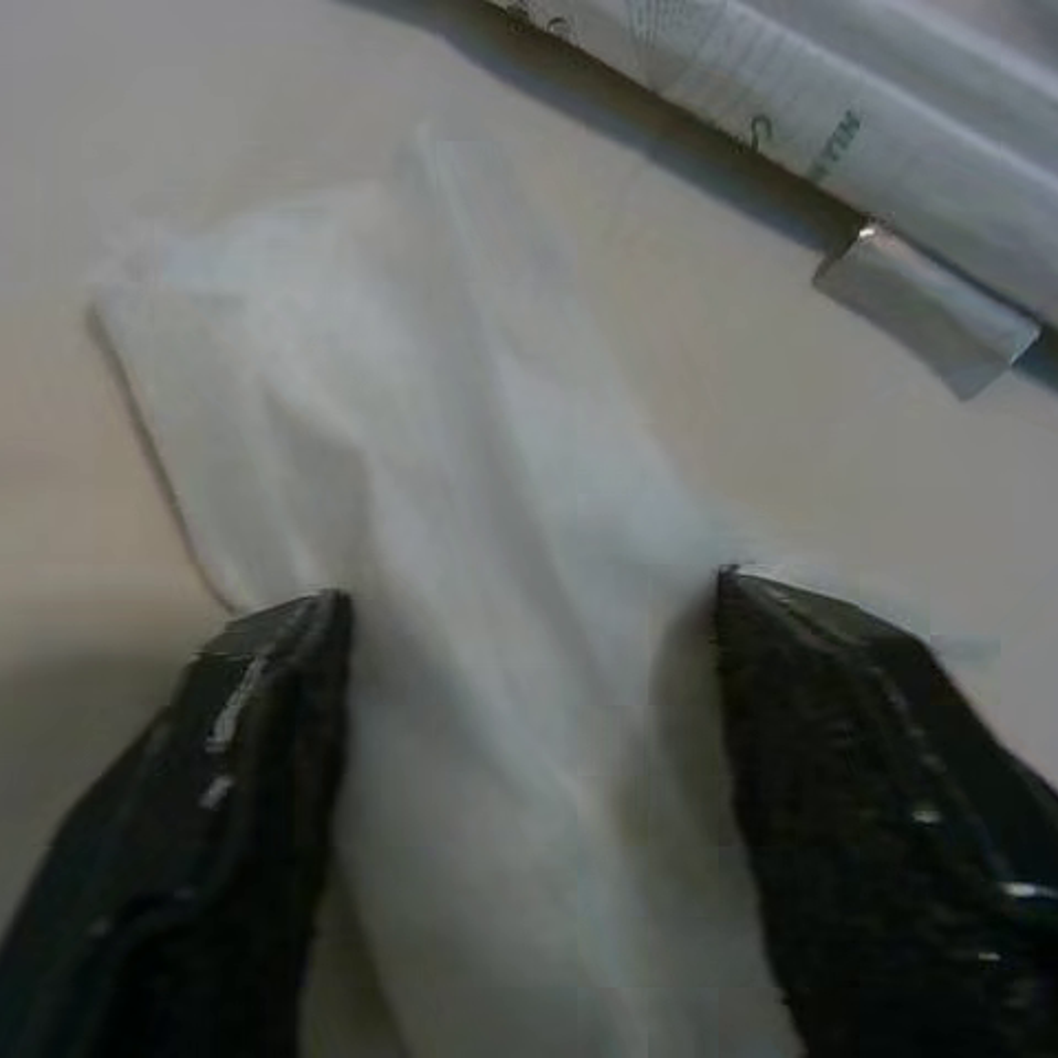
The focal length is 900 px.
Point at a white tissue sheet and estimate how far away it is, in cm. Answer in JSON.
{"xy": [389, 413], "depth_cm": 10.4}
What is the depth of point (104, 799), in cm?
6.9
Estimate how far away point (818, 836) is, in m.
0.073
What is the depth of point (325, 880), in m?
0.082
